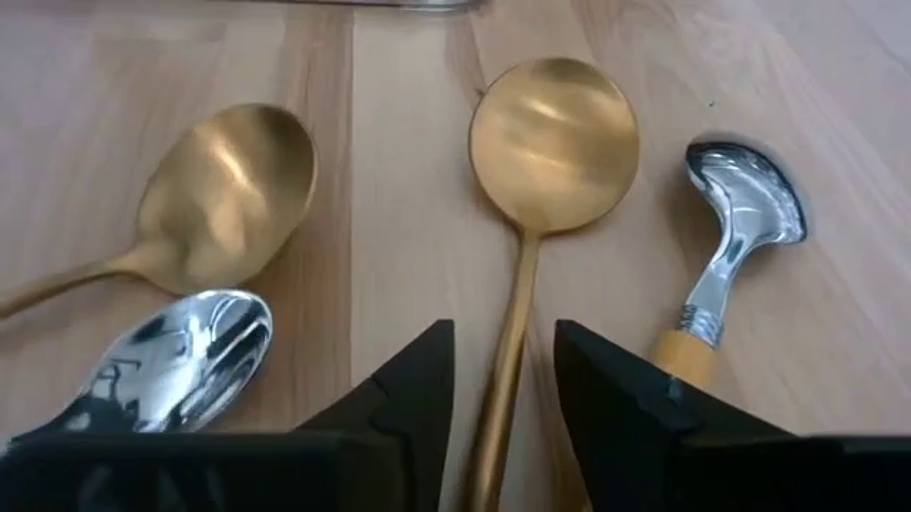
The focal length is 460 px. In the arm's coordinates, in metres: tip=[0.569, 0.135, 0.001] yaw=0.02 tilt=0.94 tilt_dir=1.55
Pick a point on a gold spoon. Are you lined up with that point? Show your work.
Gold spoon: at (553, 127)
Going straight down, the gripper lands at: (502, 334)
Offset right in the image ≈ 0.013 m
Offset up in the image ≈ 0.051 m
Image right, in the arm's axes = (cos(yaw), sin(yaw)) = (cos(0.02), sin(0.02)) = (1.000, 0.020)
Image up, in the arm's axes = (-sin(yaw), cos(yaw)) = (-0.020, 1.000)
Move = offset right × image right + offset up × image up = 0.013 × (1.000, 0.020) + 0.051 × (-0.020, 1.000) = (0.012, 0.051) m
New position = tip + move = (0.569, 0.135) + (0.012, 0.051) = (0.581, 0.186) m
Distance to move = √(0.012² + 0.051²) = 0.052 m
Lined up (within 0.02 m)? 0.052 ≥ 0.02, so no
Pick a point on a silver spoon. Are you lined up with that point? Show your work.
Silver spoon: at (187, 354)
Going straight down, the gripper lands at: (502, 334)
Offset right in the image ≈ -0.062 m
Offset up in the image ≈ -0.013 m
Image right, in the arm's axes = (cos(yaw), sin(yaw)) = (cos(0.02), sin(0.02)) = (1.000, 0.020)
Image up, in the arm's axes = (-sin(yaw), cos(yaw)) = (-0.020, 1.000)
Move = offset right × image right + offset up × image up = -0.062 × (1.000, 0.020) + (-0.013) × (-0.020, 1.000) = (-0.062, -0.014) m
New position = tip + move = (0.569, 0.135) + (-0.062, -0.014) = (0.507, 0.121) m
Distance to move = √((-0.062)² + (-0.014)²) = 0.064 m
Lined up (within 0.02 m)? 0.064 ≥ 0.02, so no
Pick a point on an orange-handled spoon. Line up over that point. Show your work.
Orange-handled spoon: at (740, 214)
Going straight down, the gripper lands at: (502, 334)
Offset right in the image ≈ 0.065 m
Offset up in the image ≈ 0.033 m
Image right, in the arm's axes = (cos(yaw), sin(yaw)) = (cos(0.02), sin(0.02)) = (1.000, 0.020)
Image up, in the arm's axes = (-sin(yaw), cos(yaw)) = (-0.020, 1.000)
Move = offset right × image right + offset up × image up = 0.065 × (1.000, 0.020) + 0.033 × (-0.020, 1.000) = (0.064, 0.034) m
New position = tip + move = (0.569, 0.135) + (0.064, 0.034) = (0.633, 0.169) m
Distance to move = √(0.064² + 0.034²) = 0.072 m
Already lined up (within 0.02 m)? 0.072 ≥ 0.02, so no
